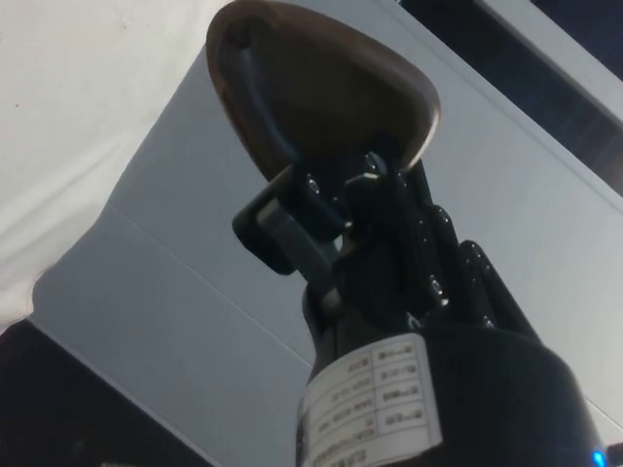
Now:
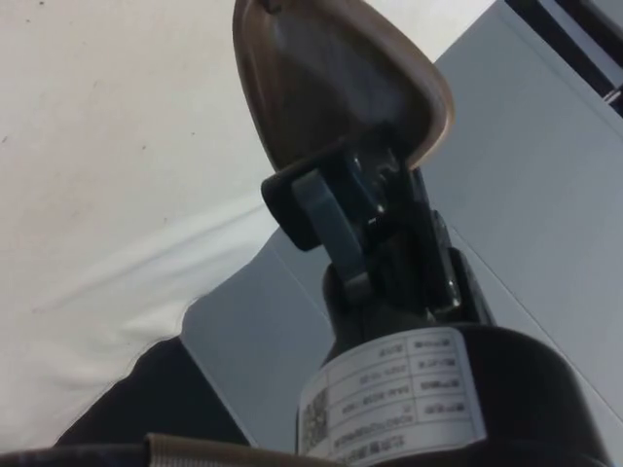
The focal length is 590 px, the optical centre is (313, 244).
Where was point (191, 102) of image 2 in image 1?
[9, 76]
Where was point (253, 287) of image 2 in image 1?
[91, 245]
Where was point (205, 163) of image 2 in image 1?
[33, 136]
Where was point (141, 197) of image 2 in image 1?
out of view
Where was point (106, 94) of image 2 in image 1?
out of view
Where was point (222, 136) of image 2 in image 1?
[46, 104]
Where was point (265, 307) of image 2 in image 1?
[109, 263]
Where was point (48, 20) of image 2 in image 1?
out of view
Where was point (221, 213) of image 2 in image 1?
[56, 182]
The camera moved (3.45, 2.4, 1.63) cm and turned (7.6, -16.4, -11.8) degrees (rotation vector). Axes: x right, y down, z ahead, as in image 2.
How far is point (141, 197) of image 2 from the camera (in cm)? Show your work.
Same point in image 1: out of view, so can't triangulate
Depth ≈ 57.6 cm
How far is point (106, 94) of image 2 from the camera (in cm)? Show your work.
Same point in image 1: out of view, so can't triangulate
Depth ≈ 42.5 cm
